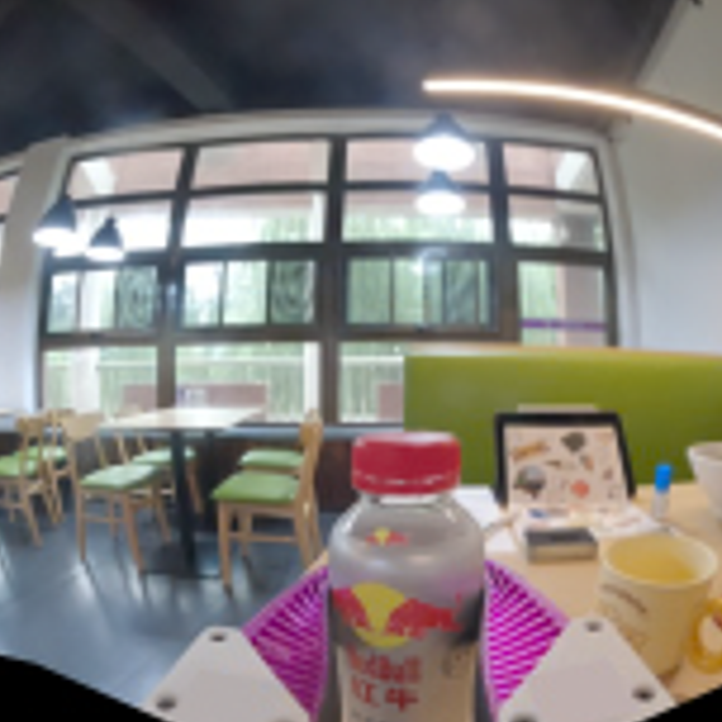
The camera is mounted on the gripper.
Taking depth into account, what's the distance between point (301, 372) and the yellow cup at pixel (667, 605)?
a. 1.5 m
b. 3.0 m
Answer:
b
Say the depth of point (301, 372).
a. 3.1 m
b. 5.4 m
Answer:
a
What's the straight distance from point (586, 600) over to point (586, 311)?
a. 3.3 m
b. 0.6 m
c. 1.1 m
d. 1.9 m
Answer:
a
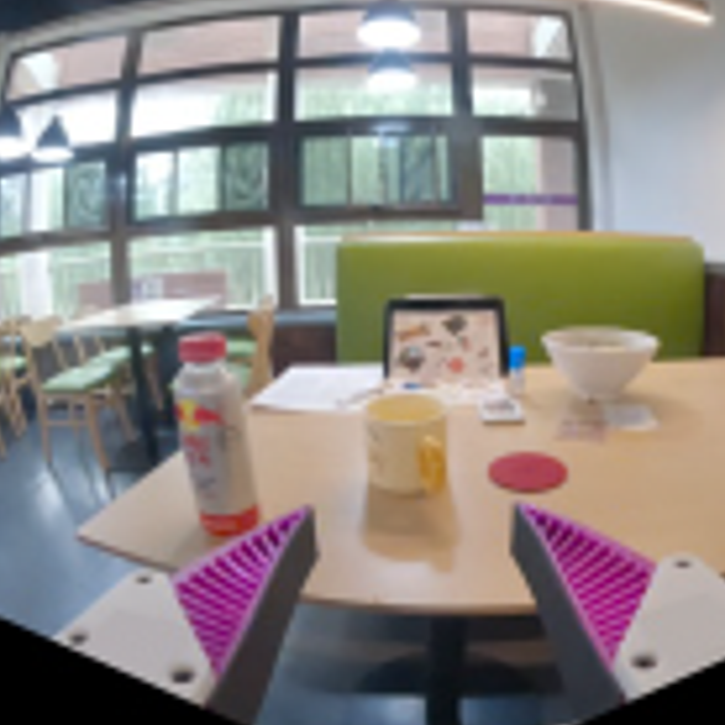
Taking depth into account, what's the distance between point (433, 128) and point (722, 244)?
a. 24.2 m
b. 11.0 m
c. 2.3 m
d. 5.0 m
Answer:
c
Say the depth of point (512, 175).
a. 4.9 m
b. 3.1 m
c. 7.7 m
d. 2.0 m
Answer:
b
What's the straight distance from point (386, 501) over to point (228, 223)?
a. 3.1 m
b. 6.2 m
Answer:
a
